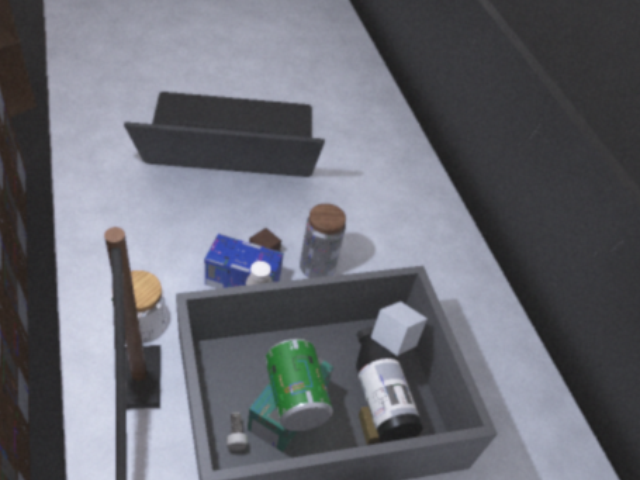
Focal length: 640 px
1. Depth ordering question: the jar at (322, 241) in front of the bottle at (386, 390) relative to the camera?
Nope.
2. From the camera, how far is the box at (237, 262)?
Around 42.1 in.
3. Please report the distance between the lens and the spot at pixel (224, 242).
Maybe 43.2 in.
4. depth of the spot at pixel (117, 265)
I'd say 29.0 in.
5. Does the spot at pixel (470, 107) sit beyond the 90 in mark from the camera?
Nope.
